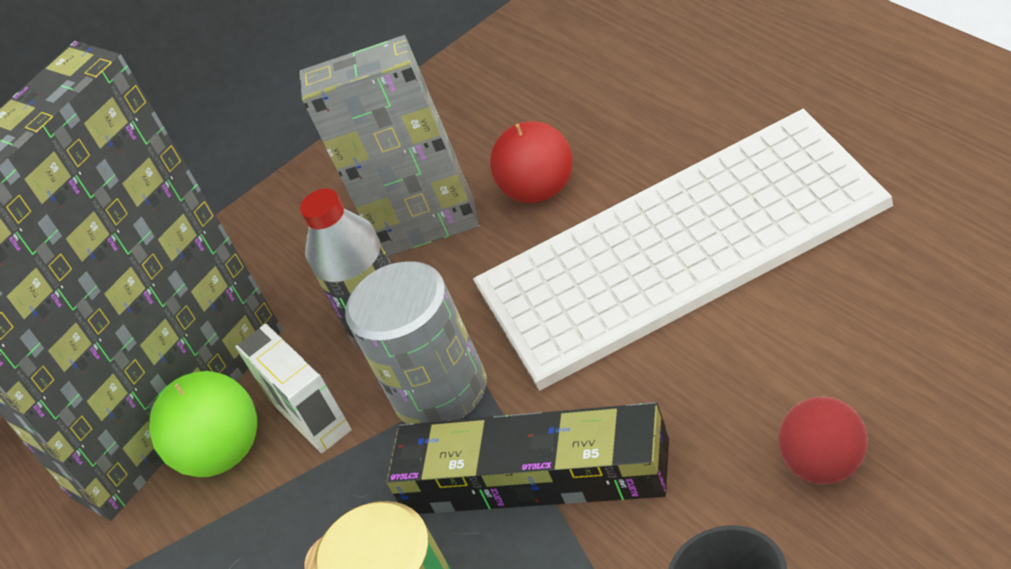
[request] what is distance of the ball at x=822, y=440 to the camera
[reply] 96.7 cm
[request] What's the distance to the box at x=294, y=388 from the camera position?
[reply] 111.0 cm
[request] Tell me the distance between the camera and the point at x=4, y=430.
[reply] 127.2 cm
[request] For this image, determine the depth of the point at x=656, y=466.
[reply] 101.4 cm
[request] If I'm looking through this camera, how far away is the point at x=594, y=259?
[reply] 118.5 cm
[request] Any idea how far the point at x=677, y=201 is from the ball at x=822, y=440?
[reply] 29.4 cm
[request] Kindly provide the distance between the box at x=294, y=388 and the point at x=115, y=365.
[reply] 13.6 cm
